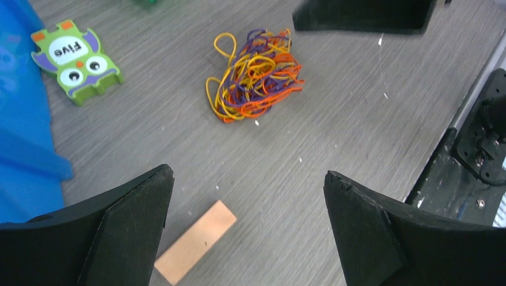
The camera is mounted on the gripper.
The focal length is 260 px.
The gap between the jaw tips and the blue bin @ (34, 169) is about 5 inches.
The lateral move that lines the hand up with the green owl toy @ (71, 56) is 6 inches left.
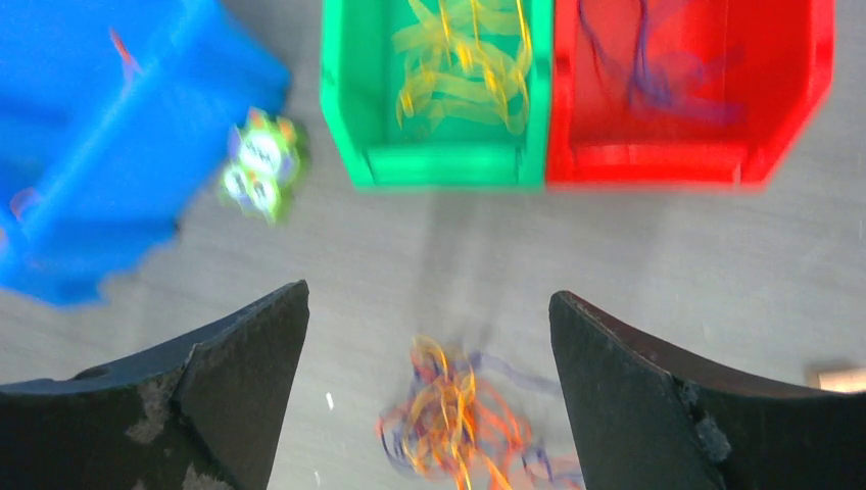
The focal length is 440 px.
The gap between the jaw tips and the blue bin @ (112, 143) is about 8 inches.
The lateral move that lines the hand up with the green bin @ (470, 157) is 1 inch right.
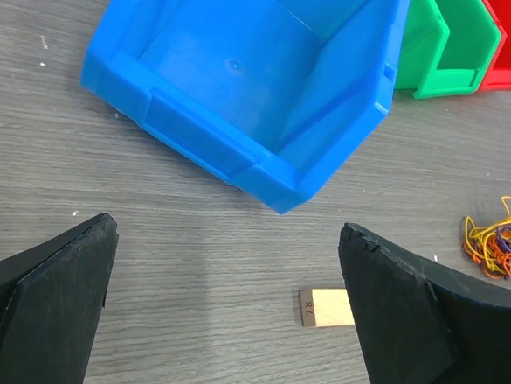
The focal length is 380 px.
The gap between the jaw tips and the blue bin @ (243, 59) is about 8 inches.
